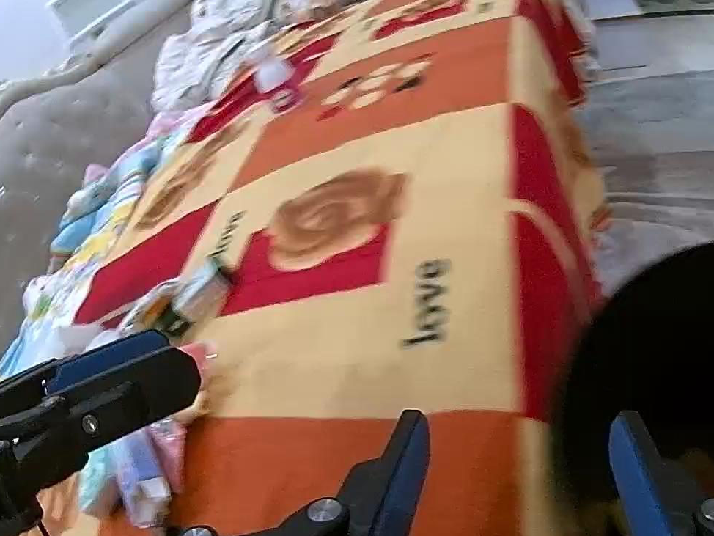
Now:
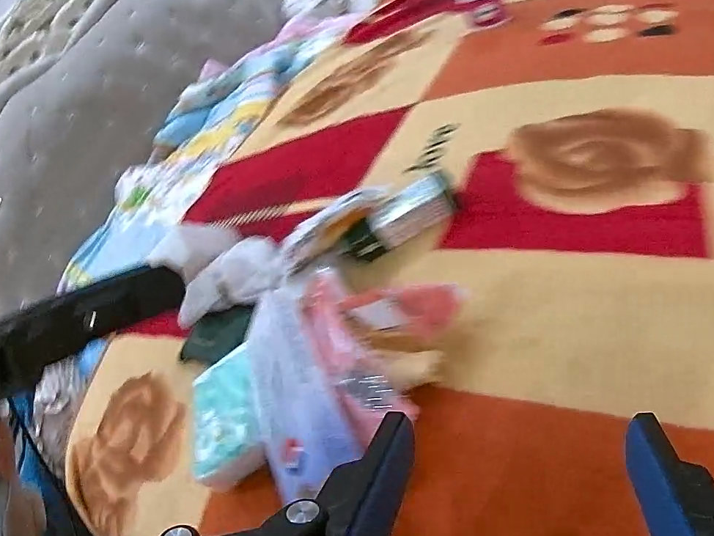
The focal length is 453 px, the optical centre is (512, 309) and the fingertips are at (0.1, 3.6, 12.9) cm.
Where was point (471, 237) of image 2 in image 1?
[237, 304]
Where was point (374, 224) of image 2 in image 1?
[175, 307]
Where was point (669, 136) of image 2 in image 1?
[381, 184]
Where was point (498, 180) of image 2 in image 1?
[260, 253]
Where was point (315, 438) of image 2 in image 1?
[134, 468]
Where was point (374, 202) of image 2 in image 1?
[174, 289]
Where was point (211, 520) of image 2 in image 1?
out of view
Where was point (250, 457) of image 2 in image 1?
[109, 491]
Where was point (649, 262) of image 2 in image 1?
[341, 296]
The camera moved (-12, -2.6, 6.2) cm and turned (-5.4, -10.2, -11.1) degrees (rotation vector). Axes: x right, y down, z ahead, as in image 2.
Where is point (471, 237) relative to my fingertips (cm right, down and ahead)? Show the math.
In image 1: (237, 304)
Lens distortion: too large to triangulate
Depth ≈ 26.0 cm
Right of the camera = (x − centre x) × depth ÷ focal length = (471 − 512) × 26.0 ÷ 453 = -2.4 cm
Down from the camera = (y − centre y) × depth ÷ focal length = (237 − 309) × 26.0 ÷ 453 = -4.1 cm
From the fingertips = (right, down, depth) − fingertips = (-2.4, -4.1, 26.0) − (0.1, 3.6, 12.9) = (-2.5, -7.7, 13.1) cm
Between the fingers? no
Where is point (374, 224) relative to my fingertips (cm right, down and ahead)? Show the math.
In image 1: (175, 307)
Lens distortion: too large to triangulate
Depth ≈ 25.9 cm
Right of the camera ≈ -8.2 cm
Down from the camera ≈ -5.1 cm
From the fingertips = (right, down, depth) − fingertips = (-8.2, -5.1, 25.9) − (0.1, 3.6, 12.9) = (-8.3, -8.7, 13.0) cm
Between the fingers? no
